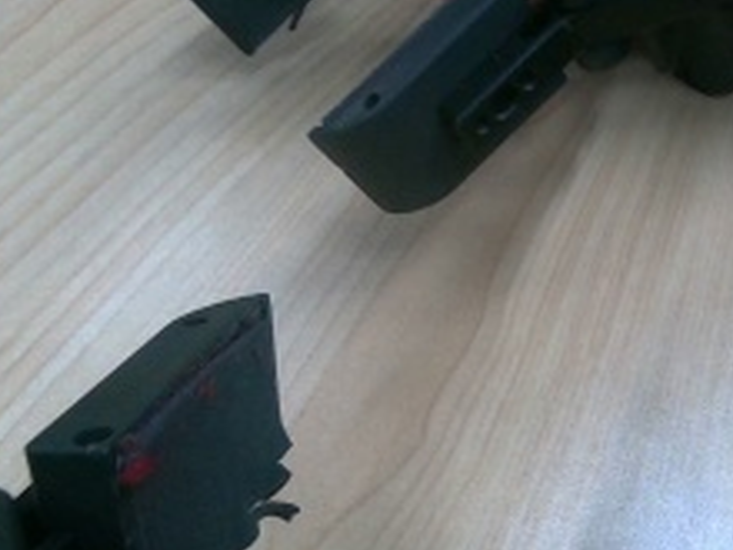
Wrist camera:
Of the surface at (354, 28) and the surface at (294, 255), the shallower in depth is the surface at (294, 255).
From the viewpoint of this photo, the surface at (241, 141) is 182mm away.
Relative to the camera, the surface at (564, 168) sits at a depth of 183mm.
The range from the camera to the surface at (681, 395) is 140mm.
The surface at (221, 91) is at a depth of 194mm.
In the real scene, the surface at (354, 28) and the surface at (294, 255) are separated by 88mm, point to point.
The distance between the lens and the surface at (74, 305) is 150mm.
